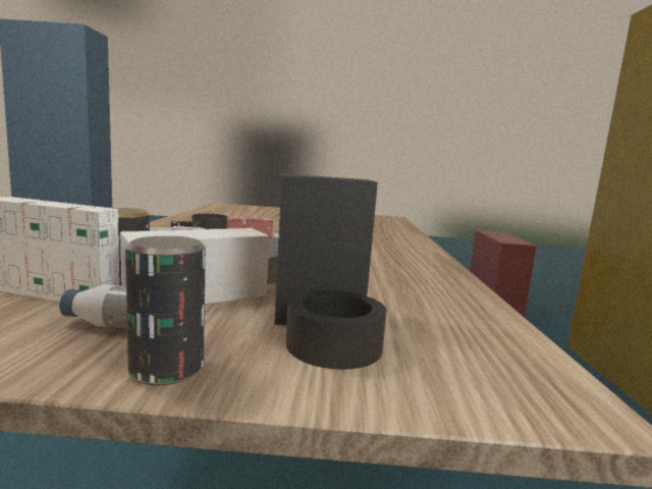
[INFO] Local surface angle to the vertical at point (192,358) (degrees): 0
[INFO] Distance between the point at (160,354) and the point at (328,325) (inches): 6.0
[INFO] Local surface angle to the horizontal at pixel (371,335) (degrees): 90
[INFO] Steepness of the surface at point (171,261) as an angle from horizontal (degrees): 90
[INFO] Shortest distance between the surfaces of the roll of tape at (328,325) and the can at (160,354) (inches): 3.5
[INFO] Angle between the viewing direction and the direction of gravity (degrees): 79
